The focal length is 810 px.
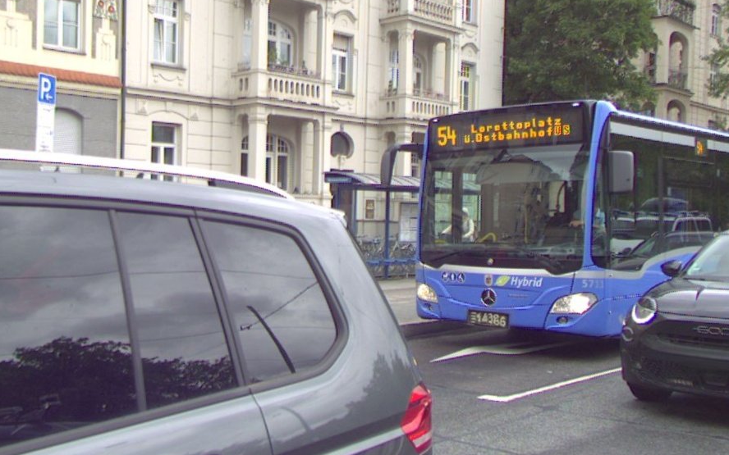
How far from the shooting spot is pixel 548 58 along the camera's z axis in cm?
3786

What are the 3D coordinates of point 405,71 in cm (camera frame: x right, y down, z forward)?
(140, -560, 3116)

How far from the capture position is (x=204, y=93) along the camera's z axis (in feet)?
82.1

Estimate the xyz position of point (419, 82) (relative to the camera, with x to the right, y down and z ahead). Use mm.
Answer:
(2101, -5756, 34467)

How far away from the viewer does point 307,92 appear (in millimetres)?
26939

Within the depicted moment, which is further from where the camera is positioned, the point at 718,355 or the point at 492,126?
the point at 492,126

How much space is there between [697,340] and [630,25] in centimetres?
3212

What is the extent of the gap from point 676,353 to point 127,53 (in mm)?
19226

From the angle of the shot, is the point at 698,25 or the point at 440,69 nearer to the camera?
the point at 440,69

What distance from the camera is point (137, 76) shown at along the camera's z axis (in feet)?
75.9

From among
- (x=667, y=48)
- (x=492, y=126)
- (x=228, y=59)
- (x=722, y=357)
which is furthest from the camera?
(x=667, y=48)

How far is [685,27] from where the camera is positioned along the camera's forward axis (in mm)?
50840

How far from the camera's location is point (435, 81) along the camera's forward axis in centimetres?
3421

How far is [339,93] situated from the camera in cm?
3005

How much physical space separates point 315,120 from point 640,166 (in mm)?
18787

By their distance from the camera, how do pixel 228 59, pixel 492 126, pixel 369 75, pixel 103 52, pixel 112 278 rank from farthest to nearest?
pixel 369 75 > pixel 228 59 > pixel 103 52 > pixel 492 126 > pixel 112 278

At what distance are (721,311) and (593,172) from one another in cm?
320

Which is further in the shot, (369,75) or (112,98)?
(369,75)

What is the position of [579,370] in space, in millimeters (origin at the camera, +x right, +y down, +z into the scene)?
(2156, 1413, 8979)

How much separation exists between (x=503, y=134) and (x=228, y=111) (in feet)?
54.6

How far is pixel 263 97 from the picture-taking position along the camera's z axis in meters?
25.1

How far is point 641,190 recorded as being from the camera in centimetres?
1041

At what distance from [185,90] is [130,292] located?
73.0 feet
